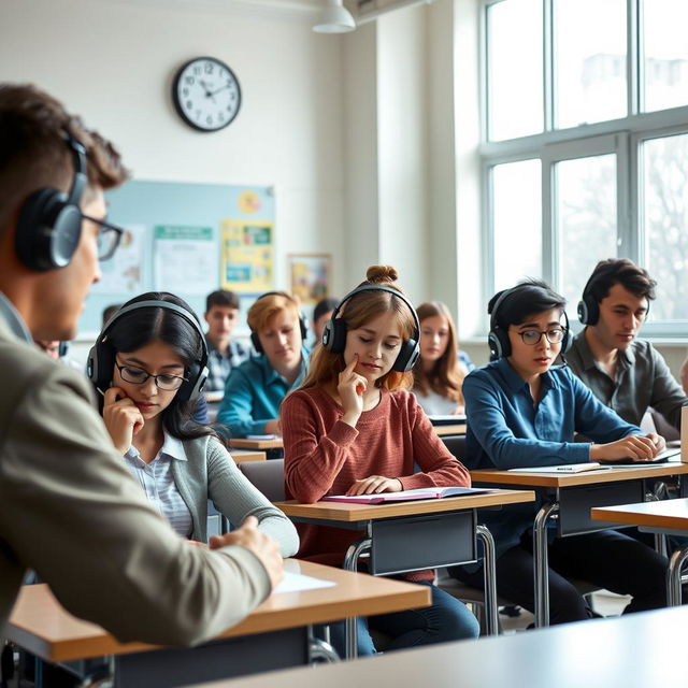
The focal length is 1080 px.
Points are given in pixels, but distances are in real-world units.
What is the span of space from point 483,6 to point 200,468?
19.1 feet

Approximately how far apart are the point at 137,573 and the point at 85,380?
0.20 meters

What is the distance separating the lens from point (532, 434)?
139 inches

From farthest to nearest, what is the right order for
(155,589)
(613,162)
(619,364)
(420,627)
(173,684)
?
(613,162)
(619,364)
(420,627)
(173,684)
(155,589)

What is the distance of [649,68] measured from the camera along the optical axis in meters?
6.29

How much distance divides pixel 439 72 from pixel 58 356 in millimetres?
4354

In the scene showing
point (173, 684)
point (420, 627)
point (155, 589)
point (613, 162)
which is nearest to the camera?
point (155, 589)

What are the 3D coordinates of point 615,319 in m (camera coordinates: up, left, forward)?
(0.09, -1.03, 4.11)

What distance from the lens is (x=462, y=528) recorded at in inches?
105

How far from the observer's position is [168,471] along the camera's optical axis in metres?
2.38

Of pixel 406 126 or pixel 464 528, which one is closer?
pixel 464 528

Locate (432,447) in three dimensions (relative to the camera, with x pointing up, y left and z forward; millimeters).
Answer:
(-292, -249, 3043)

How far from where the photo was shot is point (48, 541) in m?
1.02

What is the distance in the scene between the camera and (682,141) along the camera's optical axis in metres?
6.16

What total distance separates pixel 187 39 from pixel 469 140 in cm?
203

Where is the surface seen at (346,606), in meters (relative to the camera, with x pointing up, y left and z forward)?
(-0.38, 0.00, 1.56)

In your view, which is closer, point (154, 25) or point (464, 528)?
point (464, 528)

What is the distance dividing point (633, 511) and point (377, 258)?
5284 mm

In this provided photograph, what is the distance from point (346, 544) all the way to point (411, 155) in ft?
17.3

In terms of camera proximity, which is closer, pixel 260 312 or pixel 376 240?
pixel 260 312

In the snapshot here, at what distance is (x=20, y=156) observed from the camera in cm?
109

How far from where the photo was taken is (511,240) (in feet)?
24.5

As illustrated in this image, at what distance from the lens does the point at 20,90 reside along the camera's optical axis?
111 cm
